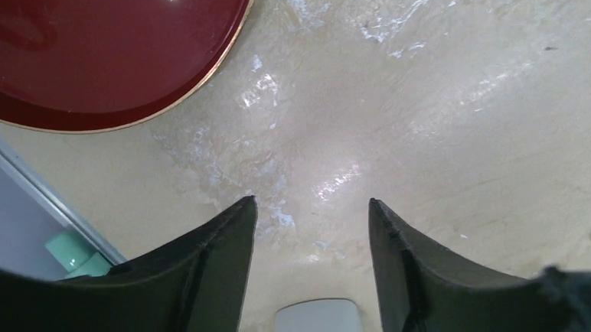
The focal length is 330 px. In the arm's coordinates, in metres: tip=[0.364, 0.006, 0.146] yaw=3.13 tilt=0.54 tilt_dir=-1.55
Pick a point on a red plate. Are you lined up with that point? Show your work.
Red plate: at (115, 41)
Going straight down, the gripper lands at: (321, 132)
Gap right in the picture ≈ -0.156 m
Gap up in the picture ≈ 0.071 m
Picture right, in the arm's axes = (cos(yaw), sin(yaw)) = (cos(3.13), sin(3.13)) = (-1.000, 0.012)
Picture up, in the arm's axes = (-sin(yaw), cos(yaw)) = (-0.012, -1.000)
Move = gap right × picture right + gap up × picture up = -0.156 × (-1.000, 0.012) + 0.071 × (-0.012, -1.000) = (0.155, -0.073) m
New position = tip + move = (0.364, 0.006) + (0.155, -0.073) = (0.519, -0.067) m
Length of the move = √(0.155² + (-0.073)²) = 0.171 m
Lined up (within 0.02 m)? 0.171 ≥ 0.02, so no
